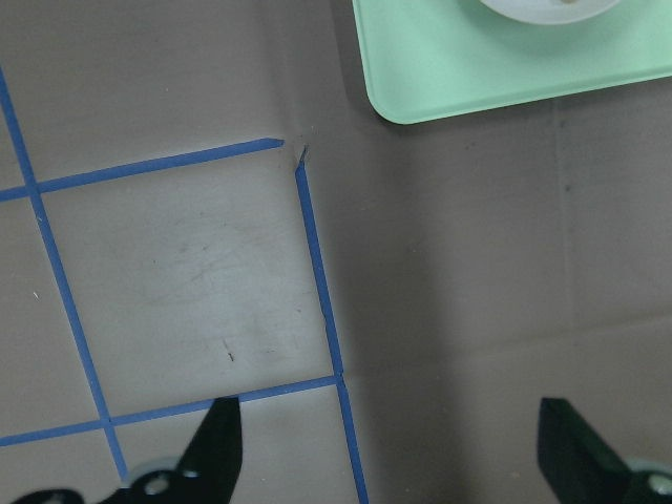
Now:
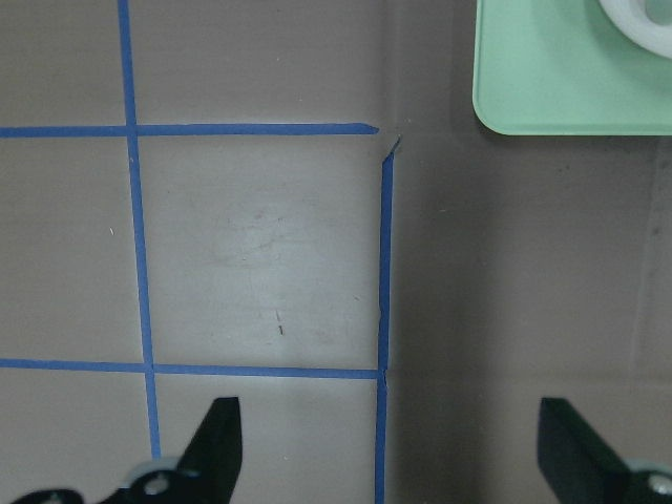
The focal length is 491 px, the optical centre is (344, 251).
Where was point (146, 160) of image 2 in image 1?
[55, 216]
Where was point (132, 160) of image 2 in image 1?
[41, 219]
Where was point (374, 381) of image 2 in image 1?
[333, 387]
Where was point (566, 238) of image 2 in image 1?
[486, 212]
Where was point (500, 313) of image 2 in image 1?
[439, 295]
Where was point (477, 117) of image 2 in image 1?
[376, 112]
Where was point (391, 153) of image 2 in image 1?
[301, 162]
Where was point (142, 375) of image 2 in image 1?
[101, 431]
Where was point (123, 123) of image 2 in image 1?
[22, 183]
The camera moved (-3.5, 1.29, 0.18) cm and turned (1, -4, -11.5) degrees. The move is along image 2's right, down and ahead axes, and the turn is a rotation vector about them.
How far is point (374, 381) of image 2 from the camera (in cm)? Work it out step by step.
Same point in image 1: (333, 387)
Lens distortion: small
With the camera's turn undone = (333, 387) rotated by (-1, 4, 11.5) degrees = (339, 395)
Shift in x = 339 - 374 = -35 px
Pixels from centre = 339 - 344 = -5 px
Depth = (focal length * move right - pixels from centre * move ahead) / shift = (491 * (-3.5) - (-5) * 0.18) / (-35) = (-1718.5 - (-0.9)) / (-35) = -1717.6 / (-35) = 49.1 cm
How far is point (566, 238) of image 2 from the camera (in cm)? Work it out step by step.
Same point in image 1: (486, 212)
Lens distortion: small
With the camera's turn undone = (486, 212) rotated by (-1, 4, 11.5) degrees = (528, 253)
Shift in x = 528 - 566 = -38 px
Pixels from centre = 528 - 344 = 184 px
Depth = (focal length * move right - pixels from centre * move ahead) / shift = (491 * (-3.5) - 184 * 0.18) / (-38) = (-1718.5 - 33.12) / (-38) = -1751.62 / (-38) = 46.1 cm
